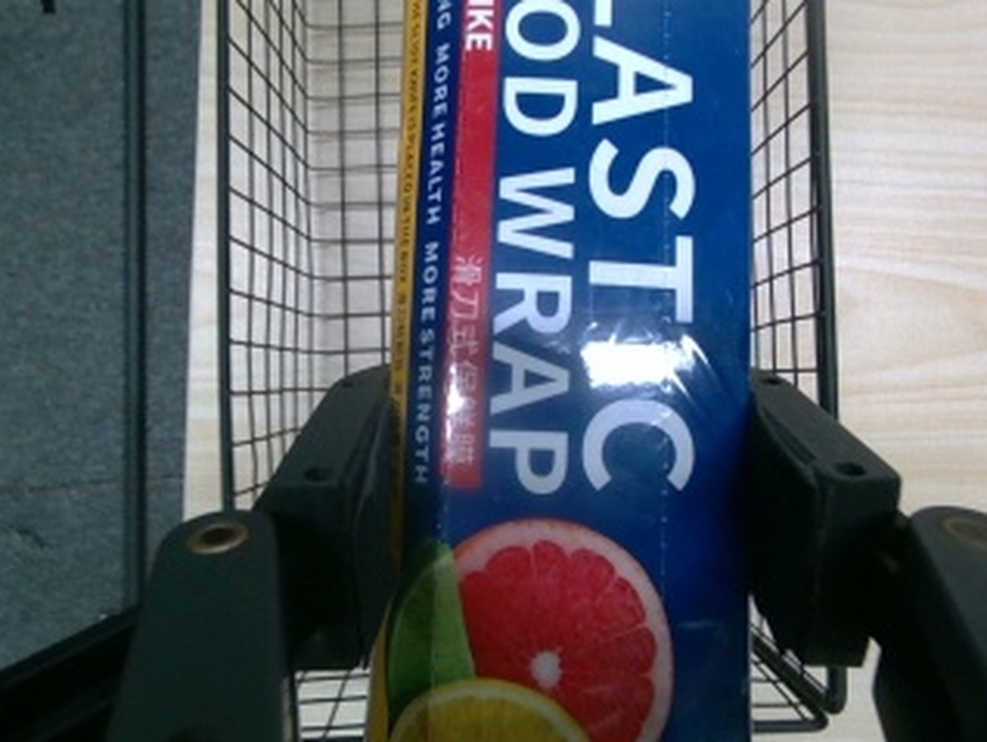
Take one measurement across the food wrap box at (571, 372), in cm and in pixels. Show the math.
Physical size ≈ 4.6 cm
Endpoints: (395, 372), (746, 372)
Size in pixels = 746 − 395 = 351 px
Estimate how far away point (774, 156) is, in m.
0.245
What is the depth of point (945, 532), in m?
0.067
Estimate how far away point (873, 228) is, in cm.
24.3
